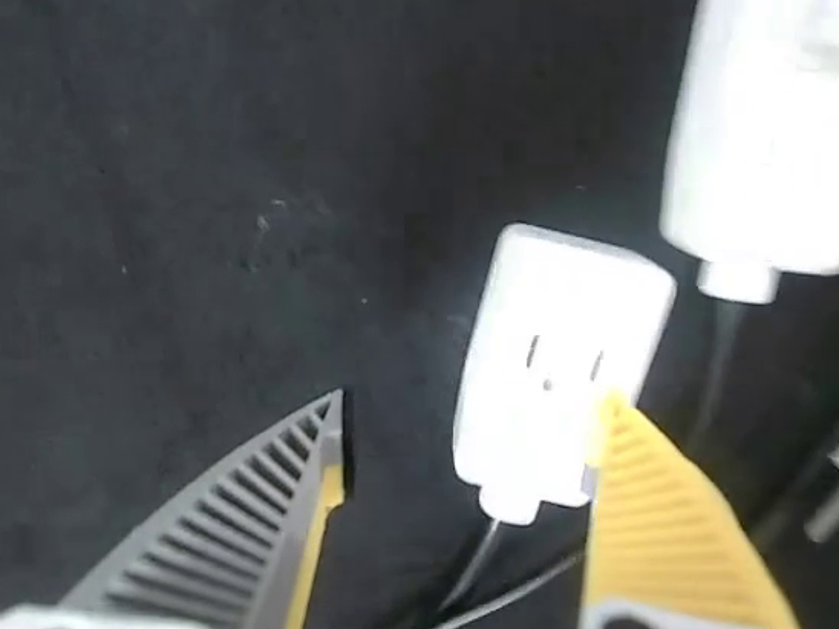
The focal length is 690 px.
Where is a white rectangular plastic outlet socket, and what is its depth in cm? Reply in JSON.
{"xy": [573, 309], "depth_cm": 11.4}
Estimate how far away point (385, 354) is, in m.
0.138
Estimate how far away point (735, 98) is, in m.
0.105
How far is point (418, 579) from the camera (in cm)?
15.4
